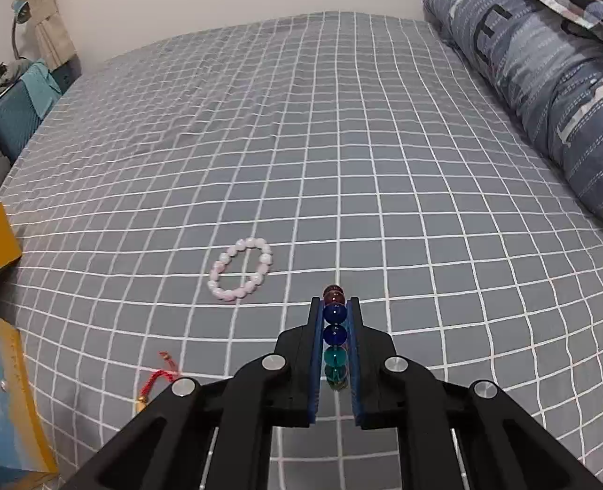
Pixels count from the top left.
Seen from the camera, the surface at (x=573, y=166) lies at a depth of 29.4 cm.
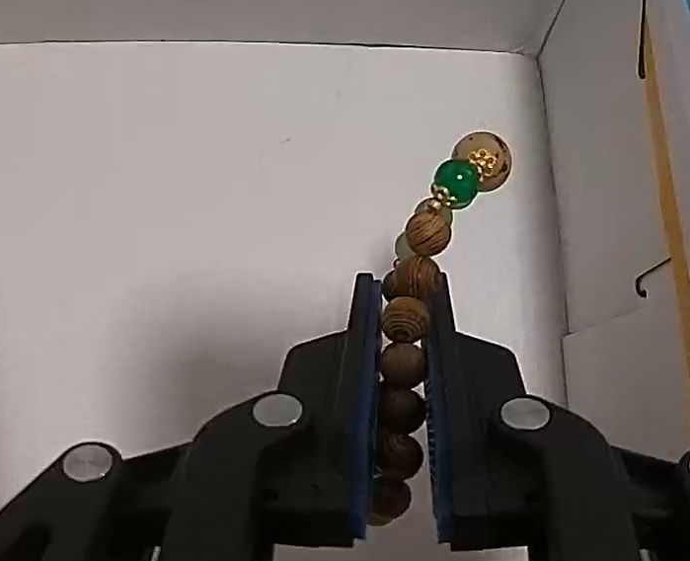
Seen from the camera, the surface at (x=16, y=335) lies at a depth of 20.0 cm.
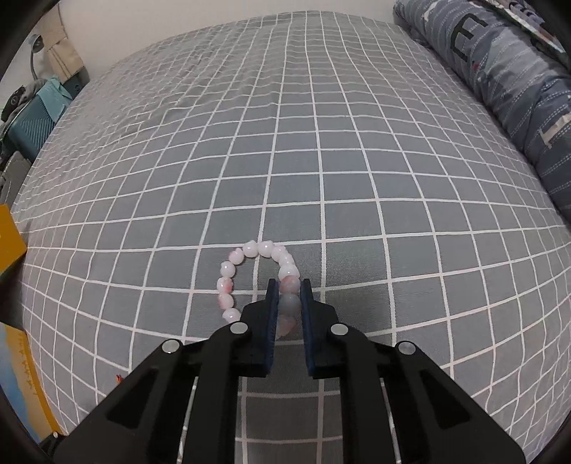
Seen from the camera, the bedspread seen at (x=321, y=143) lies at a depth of 22.9 cm.
